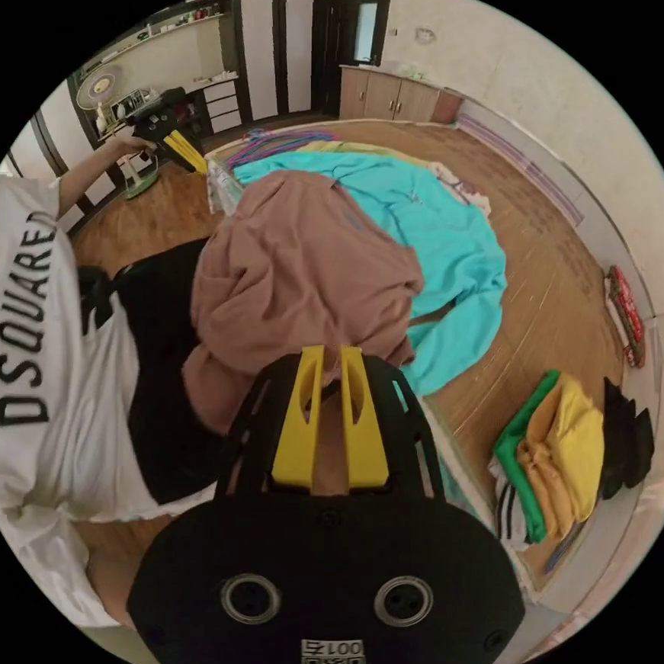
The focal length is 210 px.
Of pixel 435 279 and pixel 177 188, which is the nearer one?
pixel 435 279

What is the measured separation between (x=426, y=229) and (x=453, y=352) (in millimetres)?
295

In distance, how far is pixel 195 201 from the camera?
4.849ft

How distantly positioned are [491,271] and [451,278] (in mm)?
163

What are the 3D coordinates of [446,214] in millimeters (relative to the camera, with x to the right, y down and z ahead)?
(328, -344, 525)

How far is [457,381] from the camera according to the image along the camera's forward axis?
0.386 metres

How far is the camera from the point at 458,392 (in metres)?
0.378

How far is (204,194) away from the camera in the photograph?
1501 mm

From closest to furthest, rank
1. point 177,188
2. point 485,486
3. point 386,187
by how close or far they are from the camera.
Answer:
point 485,486
point 386,187
point 177,188

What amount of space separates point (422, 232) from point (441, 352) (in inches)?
11.27

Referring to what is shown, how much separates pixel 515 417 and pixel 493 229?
648 millimetres

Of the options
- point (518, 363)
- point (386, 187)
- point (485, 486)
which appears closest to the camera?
point (485, 486)

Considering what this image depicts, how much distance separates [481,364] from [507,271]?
36.9 centimetres

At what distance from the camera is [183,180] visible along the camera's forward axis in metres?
1.607

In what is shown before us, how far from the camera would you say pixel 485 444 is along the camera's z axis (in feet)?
1.133

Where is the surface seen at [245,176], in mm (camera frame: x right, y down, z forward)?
(-249, -466, 518)

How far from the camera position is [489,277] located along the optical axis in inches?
17.70

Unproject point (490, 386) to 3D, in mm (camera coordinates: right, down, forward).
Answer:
(353, 113, 391)

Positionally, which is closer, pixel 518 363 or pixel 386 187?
pixel 518 363

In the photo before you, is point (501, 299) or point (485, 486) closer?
point (485, 486)

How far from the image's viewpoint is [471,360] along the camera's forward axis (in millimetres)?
391

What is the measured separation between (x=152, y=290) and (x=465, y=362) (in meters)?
0.629

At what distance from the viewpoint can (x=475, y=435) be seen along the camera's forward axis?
0.350m
